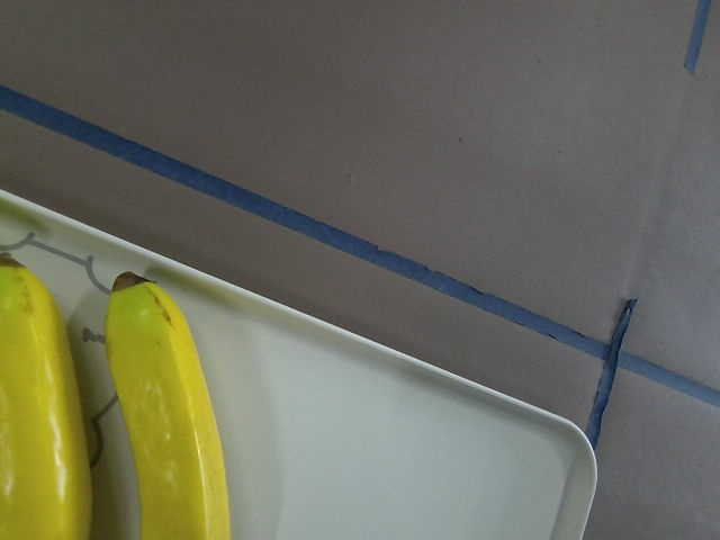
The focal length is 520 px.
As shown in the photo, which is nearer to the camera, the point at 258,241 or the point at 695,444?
the point at 258,241

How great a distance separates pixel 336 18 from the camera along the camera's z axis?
0.282m

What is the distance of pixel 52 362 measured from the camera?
0.205m

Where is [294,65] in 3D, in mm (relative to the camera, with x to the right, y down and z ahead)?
(-35, -108, 273)

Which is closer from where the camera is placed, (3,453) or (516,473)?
(3,453)

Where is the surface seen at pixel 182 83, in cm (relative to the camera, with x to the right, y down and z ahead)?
(-8.7, -9.3, 25.6)

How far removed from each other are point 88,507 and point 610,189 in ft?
1.087

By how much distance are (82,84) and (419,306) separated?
7.78 inches

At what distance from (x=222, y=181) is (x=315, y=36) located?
9.4 centimetres

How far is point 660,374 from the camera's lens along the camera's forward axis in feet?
1.106

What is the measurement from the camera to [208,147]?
0.258 m

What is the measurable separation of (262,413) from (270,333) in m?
0.039

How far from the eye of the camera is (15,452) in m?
0.196

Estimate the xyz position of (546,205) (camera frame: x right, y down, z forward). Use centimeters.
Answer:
(11.2, -4.1, 31.6)

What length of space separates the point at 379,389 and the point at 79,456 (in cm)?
14.0

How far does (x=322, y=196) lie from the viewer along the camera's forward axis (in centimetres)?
27.4

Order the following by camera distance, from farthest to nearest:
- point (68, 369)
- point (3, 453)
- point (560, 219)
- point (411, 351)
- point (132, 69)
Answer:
point (560, 219)
point (411, 351)
point (132, 69)
point (68, 369)
point (3, 453)

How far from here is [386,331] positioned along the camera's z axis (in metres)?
0.281

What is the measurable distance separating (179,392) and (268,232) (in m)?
0.089

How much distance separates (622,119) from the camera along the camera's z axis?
339 mm

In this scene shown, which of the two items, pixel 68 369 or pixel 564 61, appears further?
pixel 564 61

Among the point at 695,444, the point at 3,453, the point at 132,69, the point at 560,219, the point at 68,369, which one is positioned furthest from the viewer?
the point at 695,444

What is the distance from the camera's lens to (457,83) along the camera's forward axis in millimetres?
302
